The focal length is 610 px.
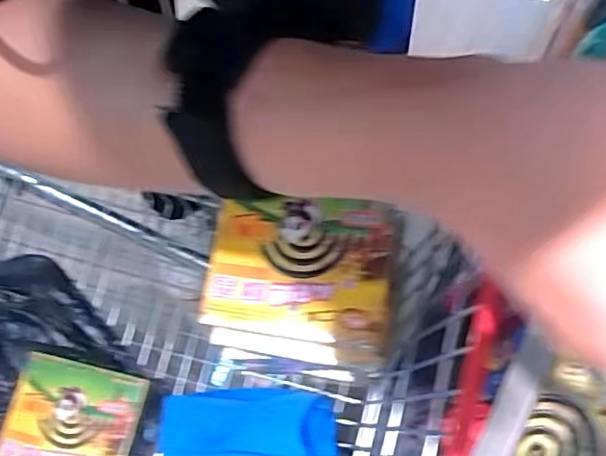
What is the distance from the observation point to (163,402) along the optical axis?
64.7cm

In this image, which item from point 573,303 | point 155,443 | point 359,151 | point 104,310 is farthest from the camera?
point 104,310

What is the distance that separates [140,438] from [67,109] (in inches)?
19.06

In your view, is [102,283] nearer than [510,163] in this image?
No

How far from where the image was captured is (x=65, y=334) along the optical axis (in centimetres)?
68.9

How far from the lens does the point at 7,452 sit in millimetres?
625

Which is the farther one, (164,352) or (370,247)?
(164,352)

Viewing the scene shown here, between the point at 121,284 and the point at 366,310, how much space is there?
0.369 metres

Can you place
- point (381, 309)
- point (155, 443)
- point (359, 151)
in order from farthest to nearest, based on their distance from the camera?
point (155, 443) → point (381, 309) → point (359, 151)

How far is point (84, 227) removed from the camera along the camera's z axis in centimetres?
76.1

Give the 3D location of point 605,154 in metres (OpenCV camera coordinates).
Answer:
(0.076, -0.018, 0.158)

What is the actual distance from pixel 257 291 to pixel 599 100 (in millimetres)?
348

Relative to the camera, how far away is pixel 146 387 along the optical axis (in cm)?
64.3

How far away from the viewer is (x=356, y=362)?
480 millimetres

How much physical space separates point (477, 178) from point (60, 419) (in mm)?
597

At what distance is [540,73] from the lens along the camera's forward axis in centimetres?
16.8

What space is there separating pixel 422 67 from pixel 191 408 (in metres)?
0.540

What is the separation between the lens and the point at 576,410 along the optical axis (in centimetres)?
49.2

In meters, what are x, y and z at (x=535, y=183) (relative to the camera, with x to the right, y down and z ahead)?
(0.063, -0.011, 0.168)

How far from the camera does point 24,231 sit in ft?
2.480

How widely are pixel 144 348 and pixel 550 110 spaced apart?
595 mm

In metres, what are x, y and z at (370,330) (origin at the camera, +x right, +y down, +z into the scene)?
(0.051, 0.079, 0.459)

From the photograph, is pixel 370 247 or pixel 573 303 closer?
pixel 573 303
